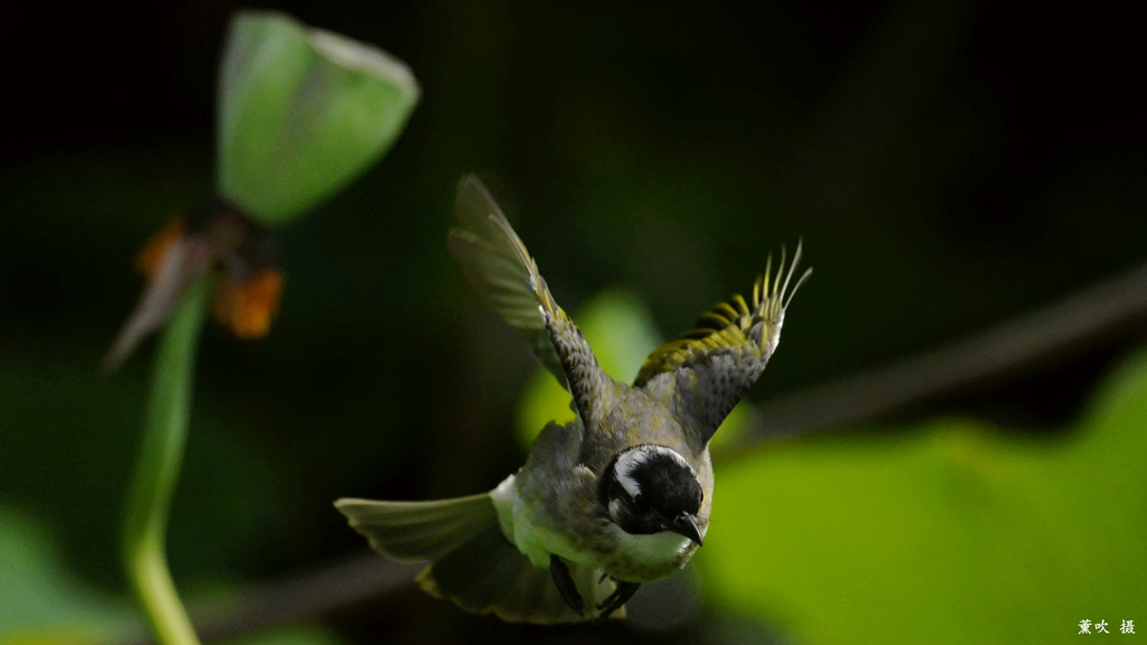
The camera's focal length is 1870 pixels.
the spot at (589, 448) range from camera ... 20.3in
the spot at (226, 228) z distance from camera ... 24.7in
depth to the bird at (586, 464) ... 20.3in
the spot at (632, 522) camera depth ... 19.4in
Euclidean distance the bird at (586, 464) to the spot at (226, 228) ... 7.0in
the spot at (213, 227) depth estimate ... 24.6in
